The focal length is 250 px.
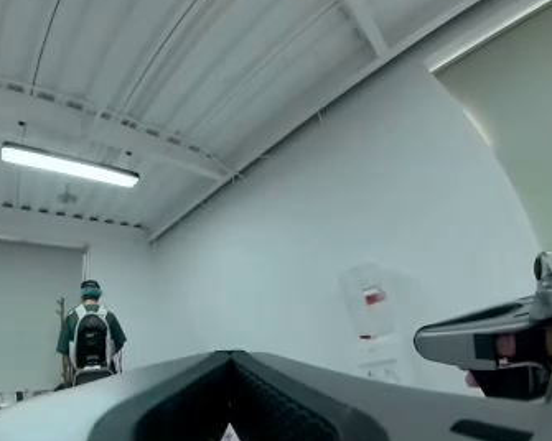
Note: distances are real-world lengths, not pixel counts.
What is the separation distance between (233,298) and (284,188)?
128.1cm

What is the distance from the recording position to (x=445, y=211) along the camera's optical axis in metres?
1.585

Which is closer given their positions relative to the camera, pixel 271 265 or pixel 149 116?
pixel 149 116

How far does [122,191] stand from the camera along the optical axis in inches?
110.30

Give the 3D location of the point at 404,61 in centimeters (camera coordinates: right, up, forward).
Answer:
(113.7, 132.7, 188.3)

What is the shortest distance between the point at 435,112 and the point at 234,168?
1927mm

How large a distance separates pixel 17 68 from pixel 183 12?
4.151 feet

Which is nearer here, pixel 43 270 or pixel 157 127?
pixel 157 127

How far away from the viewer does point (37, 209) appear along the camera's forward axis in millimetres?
2439

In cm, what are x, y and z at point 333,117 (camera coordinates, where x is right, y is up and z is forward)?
(54.8, 93.7, 223.4)

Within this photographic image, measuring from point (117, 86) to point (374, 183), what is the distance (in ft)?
7.000

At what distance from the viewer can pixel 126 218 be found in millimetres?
3400

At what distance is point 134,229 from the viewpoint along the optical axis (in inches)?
144.96

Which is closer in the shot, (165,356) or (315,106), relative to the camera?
(315,106)

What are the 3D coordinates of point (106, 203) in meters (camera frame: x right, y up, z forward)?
(-2.299, 0.254, 2.898)

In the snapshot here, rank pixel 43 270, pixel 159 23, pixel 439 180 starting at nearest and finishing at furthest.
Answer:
pixel 159 23, pixel 439 180, pixel 43 270

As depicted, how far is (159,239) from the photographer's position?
376.2 cm

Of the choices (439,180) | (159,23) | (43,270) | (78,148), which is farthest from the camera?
(43,270)

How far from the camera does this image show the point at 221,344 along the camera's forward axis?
2550mm

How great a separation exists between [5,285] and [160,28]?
11.595ft

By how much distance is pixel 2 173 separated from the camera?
1.690 m

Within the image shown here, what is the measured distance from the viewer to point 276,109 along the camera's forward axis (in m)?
2.352

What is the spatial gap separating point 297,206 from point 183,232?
1.863 metres
